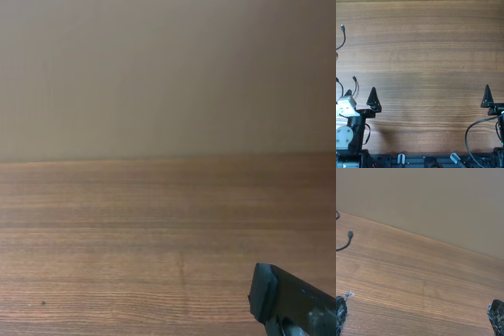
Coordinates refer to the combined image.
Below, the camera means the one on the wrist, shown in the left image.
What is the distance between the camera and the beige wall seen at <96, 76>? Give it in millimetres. It's 558 millimetres away.
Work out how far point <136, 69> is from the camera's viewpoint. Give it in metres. 0.565 metres from the camera.
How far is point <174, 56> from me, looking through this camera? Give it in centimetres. Estimated at 56.6 centimetres.
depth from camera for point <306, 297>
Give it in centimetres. I'd say 8.0 centimetres.
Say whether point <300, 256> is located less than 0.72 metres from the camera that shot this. Yes
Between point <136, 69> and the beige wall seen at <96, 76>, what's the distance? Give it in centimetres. ~7.6 centimetres
